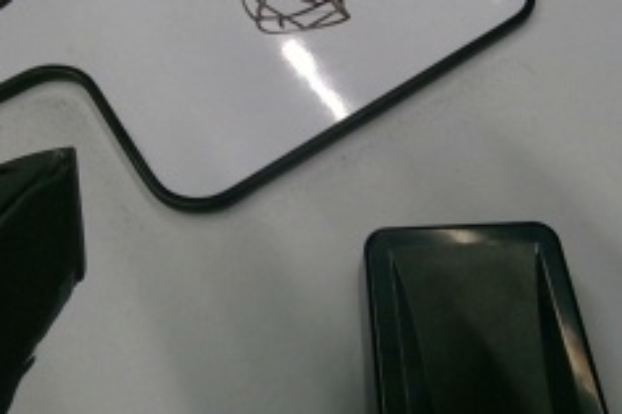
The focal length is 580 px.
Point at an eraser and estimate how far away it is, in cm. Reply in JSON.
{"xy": [486, 333], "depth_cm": 13.0}
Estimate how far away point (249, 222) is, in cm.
17.5
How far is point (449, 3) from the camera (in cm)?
21.5
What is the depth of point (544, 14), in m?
0.215
